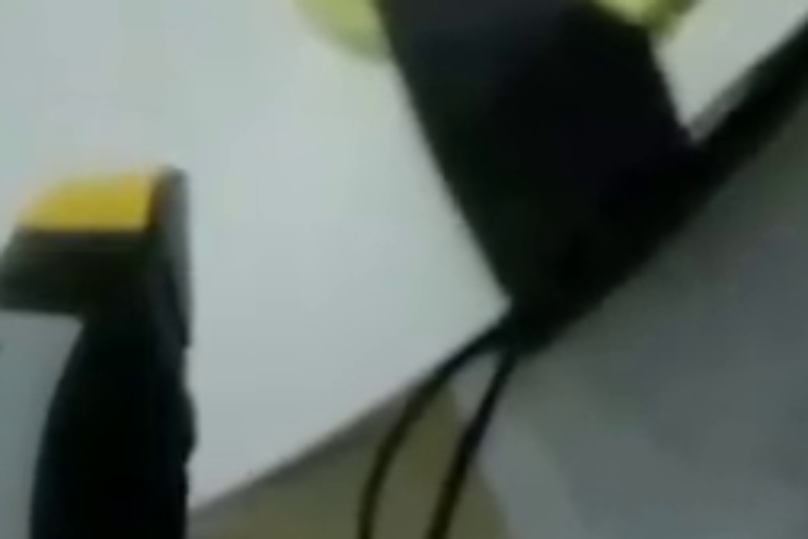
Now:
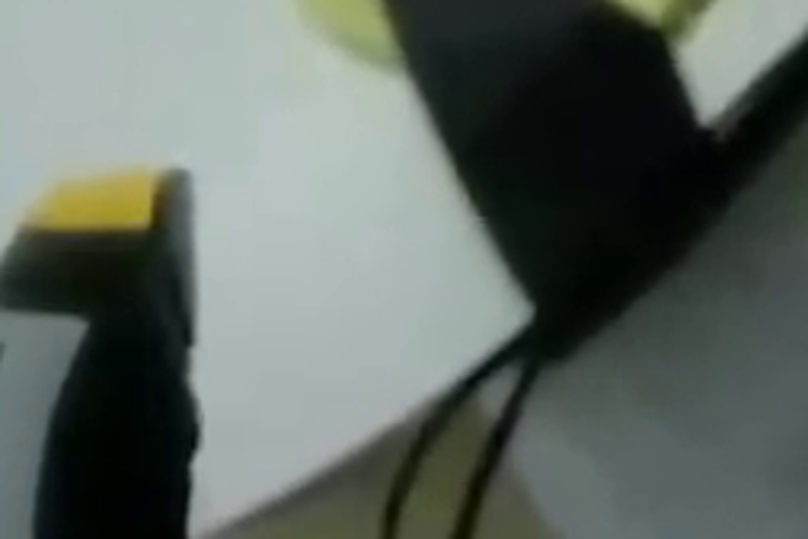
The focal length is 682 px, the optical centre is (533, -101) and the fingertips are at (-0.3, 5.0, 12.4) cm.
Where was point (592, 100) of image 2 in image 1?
[573, 97]
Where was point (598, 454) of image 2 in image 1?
[564, 453]
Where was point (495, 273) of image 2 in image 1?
[472, 265]
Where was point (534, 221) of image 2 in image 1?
[514, 218]
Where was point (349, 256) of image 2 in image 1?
[334, 246]
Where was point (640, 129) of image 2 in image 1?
[619, 128]
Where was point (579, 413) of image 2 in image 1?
[551, 409]
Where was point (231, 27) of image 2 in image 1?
[225, 16]
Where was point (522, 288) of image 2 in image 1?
[498, 281]
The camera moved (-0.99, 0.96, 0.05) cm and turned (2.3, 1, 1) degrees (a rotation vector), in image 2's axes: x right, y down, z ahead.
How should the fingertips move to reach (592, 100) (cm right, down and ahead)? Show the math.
In image 1: (573, 97)
Lens distortion: small
With the camera's turn undone = (573, 97) rotated by (-2.3, -1, -1) degrees = (565, 126)
Shift in x = 565 - 592 = -27 px
Pixels from centre = 565 - 533 = 32 px
Depth = (focal length * move right - pixels from centre * move ahead) / shift = (682 * (-0.99) - 32 * 0.05) / (-27) = (-675.18 - 1.6) / (-27) = -676.78 / (-27) = 25.1 cm
Right of the camera: about 2.2 cm
Down from the camera: about 7.7 cm
Offset = (right, down, depth) - fingertips = (2.2, 7.7, 25.1) - (-0.3, 5.0, 12.4) = (2.5, 2.7, 12.7) cm
Between the fingers? no
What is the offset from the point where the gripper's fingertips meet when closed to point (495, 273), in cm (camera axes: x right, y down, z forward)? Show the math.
In image 1: (472, 265)
Lens distortion: noticeable, but triangulation still works here
With the camera's turn undone = (472, 265) rotated by (-2.3, -1, -1) degrees = (465, 303)
Shift in x = 465 - 495 = -30 px
Pixels from centre = 465 - 533 = -68 px
Depth = (focal length * move right - pixels from centre * move ahead) / shift = (682 * (-0.99) - (-68) * 0.05) / (-30) = (-675.18 - (-3.4)) / (-30) = -671.78 / (-30) = 22.4 cm
Right of the camera: about -1.4 cm
Down from the camera: about 13.8 cm
Offset = (right, down, depth) - fingertips = (-1.4, 13.8, 22.4) - (-0.3, 5.0, 12.4) = (-1.1, 8.8, 10.0) cm
Between the fingers? no
